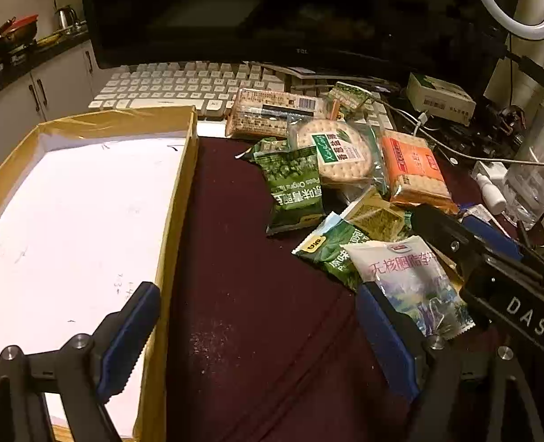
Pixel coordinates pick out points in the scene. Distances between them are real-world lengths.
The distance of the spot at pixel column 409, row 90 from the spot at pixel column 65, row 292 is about 49.0 cm.
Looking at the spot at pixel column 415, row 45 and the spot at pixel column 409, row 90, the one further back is the spot at pixel column 409, row 90.
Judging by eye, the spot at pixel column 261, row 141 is 26.8 cm from the camera.
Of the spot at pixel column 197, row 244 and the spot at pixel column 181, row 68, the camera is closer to the spot at pixel column 197, row 244.
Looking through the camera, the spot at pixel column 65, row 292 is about 15.2 cm away.
